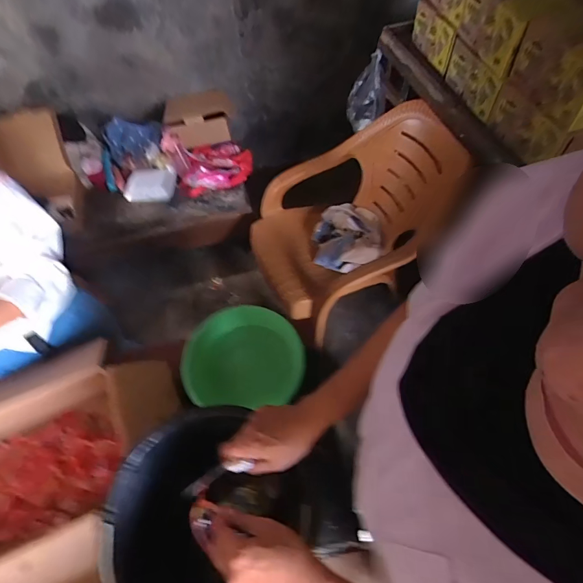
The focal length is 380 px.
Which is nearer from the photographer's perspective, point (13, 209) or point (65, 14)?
point (13, 209)

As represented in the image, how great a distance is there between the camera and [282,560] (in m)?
0.400

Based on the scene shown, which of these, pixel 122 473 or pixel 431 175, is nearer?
pixel 122 473

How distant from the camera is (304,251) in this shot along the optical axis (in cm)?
147.3

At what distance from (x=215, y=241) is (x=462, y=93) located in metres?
1.113

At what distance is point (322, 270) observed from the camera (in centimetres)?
142.2

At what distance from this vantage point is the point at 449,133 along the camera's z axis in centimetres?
114.1

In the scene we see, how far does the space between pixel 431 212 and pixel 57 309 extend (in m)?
1.092

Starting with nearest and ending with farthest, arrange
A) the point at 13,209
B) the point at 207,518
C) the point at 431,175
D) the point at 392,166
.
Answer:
1. the point at 207,518
2. the point at 13,209
3. the point at 431,175
4. the point at 392,166

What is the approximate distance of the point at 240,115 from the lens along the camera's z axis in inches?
72.10

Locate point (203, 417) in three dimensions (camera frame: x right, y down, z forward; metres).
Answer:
(-0.130, 0.187, 0.558)

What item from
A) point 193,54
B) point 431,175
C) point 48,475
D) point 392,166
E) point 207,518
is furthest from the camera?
point 193,54

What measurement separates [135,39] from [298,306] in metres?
1.205

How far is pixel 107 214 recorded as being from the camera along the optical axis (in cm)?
148.0

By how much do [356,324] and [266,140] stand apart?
3.659ft

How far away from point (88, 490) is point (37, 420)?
19.5cm

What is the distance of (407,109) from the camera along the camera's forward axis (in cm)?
131.9

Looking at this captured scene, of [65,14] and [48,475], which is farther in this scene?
[65,14]

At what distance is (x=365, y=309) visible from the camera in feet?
5.335

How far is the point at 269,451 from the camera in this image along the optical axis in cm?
47.9

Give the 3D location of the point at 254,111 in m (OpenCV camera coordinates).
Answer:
(-0.182, -0.879, 1.835)

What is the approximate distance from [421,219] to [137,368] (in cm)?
99.2

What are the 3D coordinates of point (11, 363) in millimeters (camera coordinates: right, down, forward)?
(-540, 138, 727)
